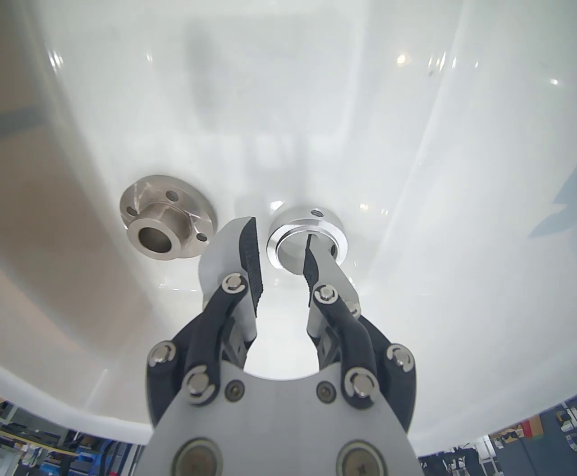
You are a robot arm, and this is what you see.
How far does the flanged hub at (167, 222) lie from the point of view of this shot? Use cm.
11.0 centimetres

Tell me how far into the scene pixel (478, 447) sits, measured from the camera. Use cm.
264.9 centimetres

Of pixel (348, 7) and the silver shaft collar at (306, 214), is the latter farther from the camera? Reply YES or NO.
YES

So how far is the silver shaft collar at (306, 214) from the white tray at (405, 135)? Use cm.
6.1 centimetres

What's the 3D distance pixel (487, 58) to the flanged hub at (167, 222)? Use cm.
16.3 centimetres

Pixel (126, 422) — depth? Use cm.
10.8 centimetres

